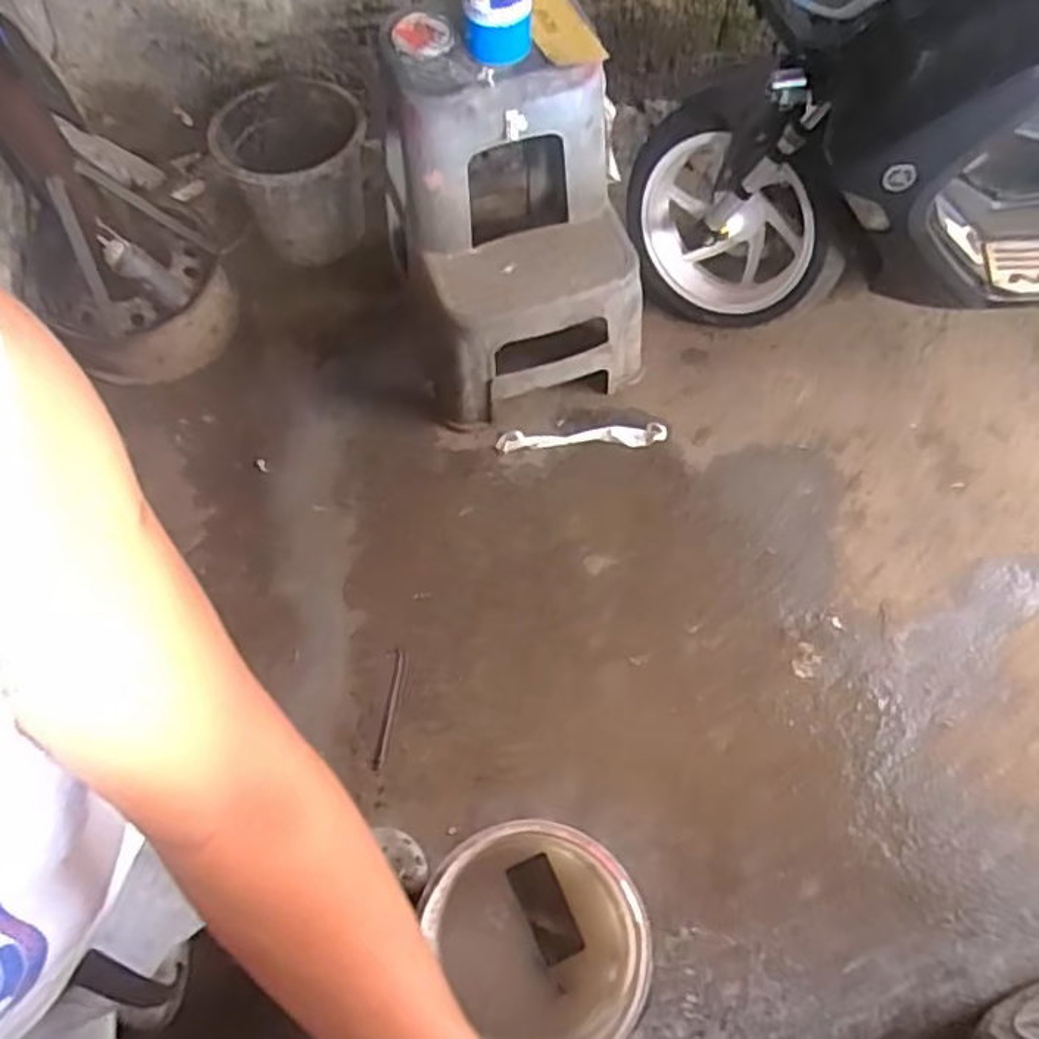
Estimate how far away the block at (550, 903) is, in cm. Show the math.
Edge pixels: (524, 859), (568, 959)
Actual span ≈ 16.3 cm
Span in the image = sqrt((568 - 524)^2 + (959 - 859)^2) = 109 px
Focal length ≈ 840 px
Distance from the camera = focal length * actual span / span in the image = 840 * 16.3 / 109 = 125.6 cm
